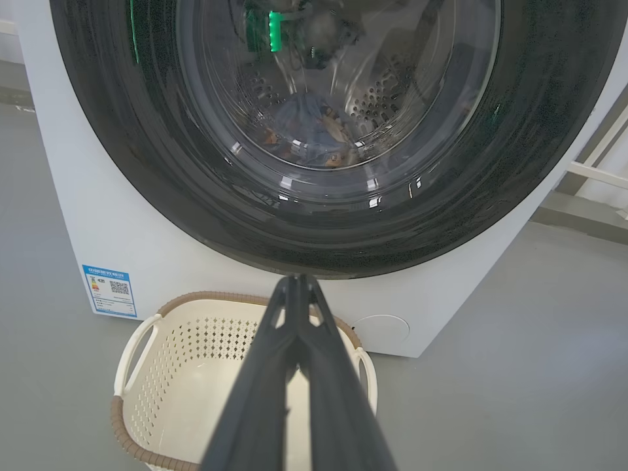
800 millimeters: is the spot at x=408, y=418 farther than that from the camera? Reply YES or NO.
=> NO.
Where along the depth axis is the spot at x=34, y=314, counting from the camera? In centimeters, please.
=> Approx. 51 centimeters.
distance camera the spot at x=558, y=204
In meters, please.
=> Approx. 1.33 meters.
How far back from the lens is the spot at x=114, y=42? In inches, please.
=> Approx. 10 inches.
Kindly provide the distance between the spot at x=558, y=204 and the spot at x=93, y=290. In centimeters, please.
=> Approx. 162 centimeters.
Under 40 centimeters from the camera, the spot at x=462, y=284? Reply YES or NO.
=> NO.
